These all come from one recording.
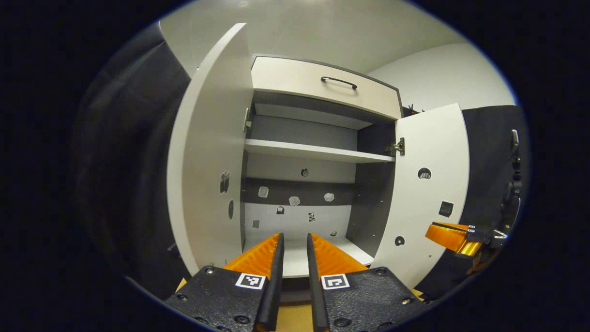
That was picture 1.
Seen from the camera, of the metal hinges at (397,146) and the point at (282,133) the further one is the point at (282,133).
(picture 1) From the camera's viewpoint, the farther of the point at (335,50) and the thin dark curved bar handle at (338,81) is the point at (335,50).
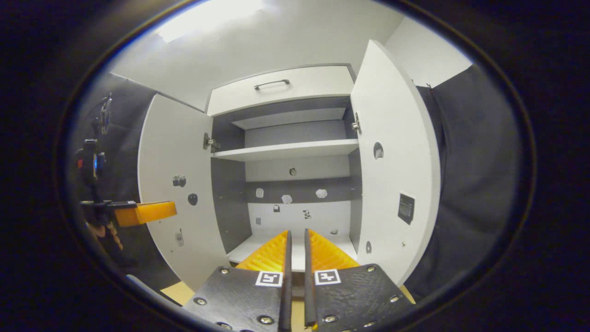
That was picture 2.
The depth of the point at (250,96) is 38.1 cm.
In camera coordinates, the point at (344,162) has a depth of 59.8 cm.
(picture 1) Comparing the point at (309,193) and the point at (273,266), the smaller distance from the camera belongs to the point at (273,266).
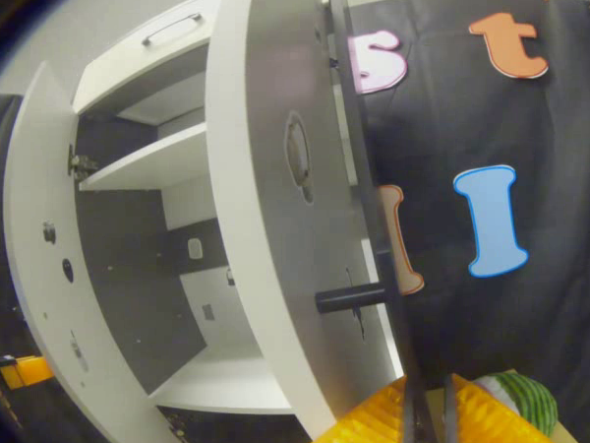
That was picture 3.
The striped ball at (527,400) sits 29.8 cm from the camera.
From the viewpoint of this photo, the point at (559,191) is 38.5 cm away.
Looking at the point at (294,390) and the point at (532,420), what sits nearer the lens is the point at (294,390).
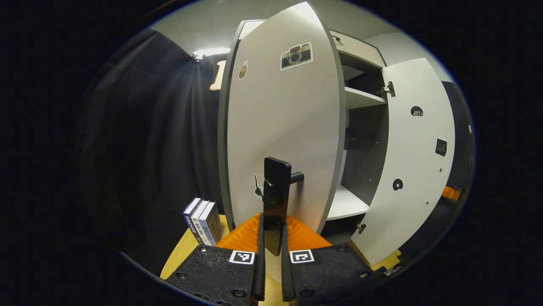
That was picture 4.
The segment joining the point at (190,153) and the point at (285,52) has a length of 94.8 cm.
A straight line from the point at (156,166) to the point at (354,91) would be 99.1 cm long.
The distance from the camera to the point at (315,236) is 8.9 cm.
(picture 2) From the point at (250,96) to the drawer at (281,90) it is 9.8 cm.
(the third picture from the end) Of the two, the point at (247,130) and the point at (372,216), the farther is the point at (247,130).
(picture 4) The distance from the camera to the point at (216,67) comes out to 77.1 cm.
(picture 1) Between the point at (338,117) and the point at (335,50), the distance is 193.1 cm.
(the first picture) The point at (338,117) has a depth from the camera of 54.5 cm.
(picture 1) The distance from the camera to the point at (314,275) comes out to 6.7 cm.
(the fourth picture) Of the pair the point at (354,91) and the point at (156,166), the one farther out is the point at (156,166).
